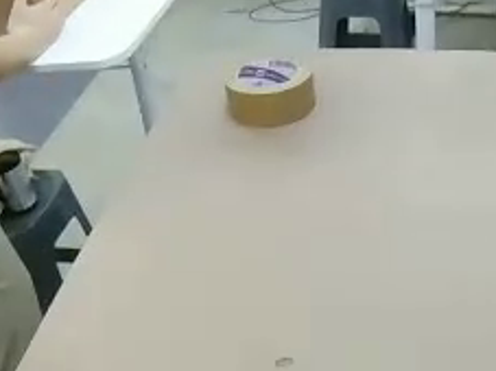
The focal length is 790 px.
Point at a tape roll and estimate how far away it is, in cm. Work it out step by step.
Position in the image: (269, 90)
Endpoints: (228, 93), (313, 93)
Span in pixels = 313 - 228 = 85 px
Actual span: about 10.3 cm
Depth = focal length * actual span / span in pixels = 790 * 10.3 / 85 = 95.7 cm
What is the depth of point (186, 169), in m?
0.89
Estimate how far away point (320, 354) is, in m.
0.67
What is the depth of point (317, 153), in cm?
89.8
